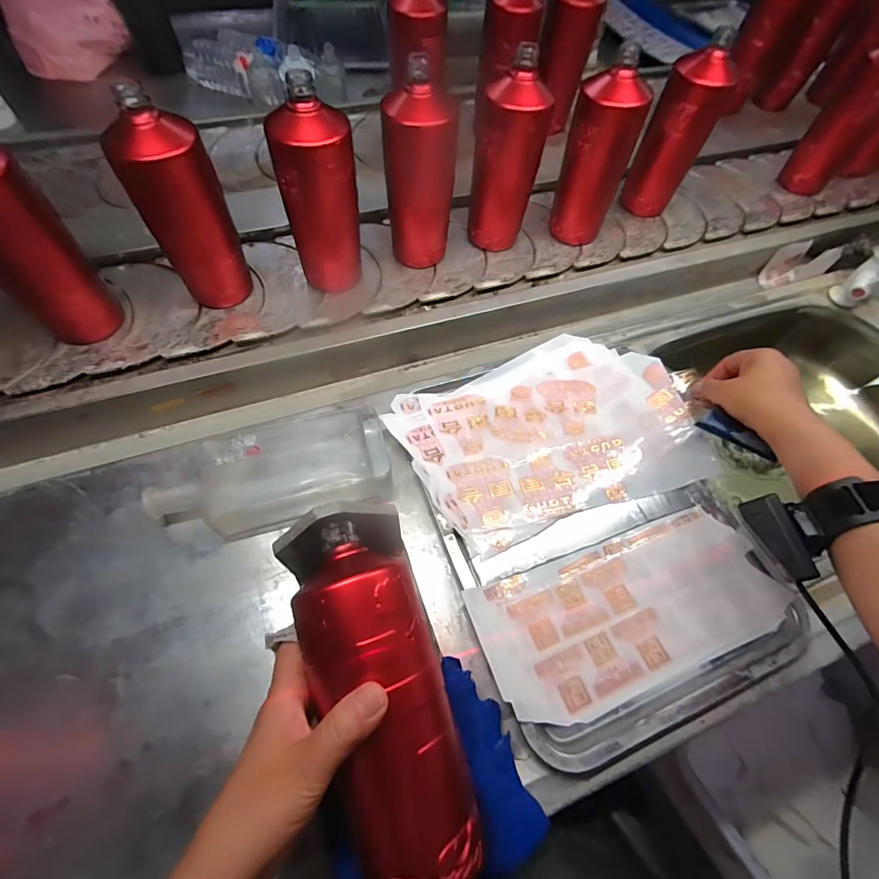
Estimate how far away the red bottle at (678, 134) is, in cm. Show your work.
Edge pixels: (725, 29), (643, 218)
True size ≈ 29.4 cm
Size in pixels = √((725 - 643)² + (218 - 29)²) = 206 px
Focal length ≈ 430 px
Depth = focal length · true size / size in pixels = 430 · 29.4 / 206 = 61.4 cm
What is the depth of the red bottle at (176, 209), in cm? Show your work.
Edge pixels: (115, 83), (244, 299)
True size ≈ 27.7 cm
Size in pixels = √((244 - 115)² + (299 - 83)²) = 252 px
Depth = focal length · true size / size in pixels = 430 · 27.7 / 252 = 47.3 cm
